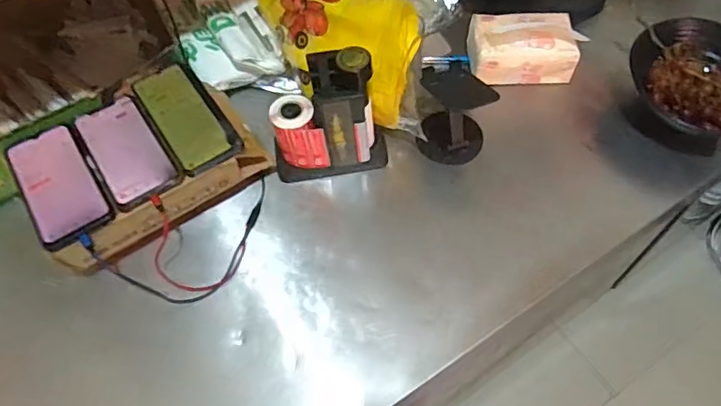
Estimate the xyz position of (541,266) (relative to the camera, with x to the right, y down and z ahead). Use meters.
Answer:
(0.221, 0.077, 0.638)

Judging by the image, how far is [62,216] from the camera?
0.61 metres

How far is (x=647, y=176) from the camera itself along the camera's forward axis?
2.272 feet

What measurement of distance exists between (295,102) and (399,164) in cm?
16.8

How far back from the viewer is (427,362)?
1.990ft

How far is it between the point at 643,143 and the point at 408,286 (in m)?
0.39

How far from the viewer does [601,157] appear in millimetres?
739

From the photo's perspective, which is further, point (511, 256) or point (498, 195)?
point (498, 195)

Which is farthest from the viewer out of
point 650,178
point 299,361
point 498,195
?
point 498,195

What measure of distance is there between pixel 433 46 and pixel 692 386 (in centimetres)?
126.4

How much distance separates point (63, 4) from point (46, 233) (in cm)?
39.7

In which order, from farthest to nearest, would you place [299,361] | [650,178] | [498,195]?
[498,195], [650,178], [299,361]

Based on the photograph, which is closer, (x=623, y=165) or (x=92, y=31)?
(x=623, y=165)

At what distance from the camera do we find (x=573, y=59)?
72.1 cm

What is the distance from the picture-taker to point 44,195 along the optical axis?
618 millimetres

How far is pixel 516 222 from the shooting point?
71.3 centimetres

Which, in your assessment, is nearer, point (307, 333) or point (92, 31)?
point (307, 333)

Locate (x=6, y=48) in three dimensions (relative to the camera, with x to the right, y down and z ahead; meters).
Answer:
(-0.494, -0.218, 0.797)

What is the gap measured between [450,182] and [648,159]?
0.886 ft

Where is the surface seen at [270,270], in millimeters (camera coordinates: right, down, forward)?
(-106, 81, 662)

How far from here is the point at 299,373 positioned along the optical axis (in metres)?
0.60

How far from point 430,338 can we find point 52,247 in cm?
41.7

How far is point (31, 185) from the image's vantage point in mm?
625
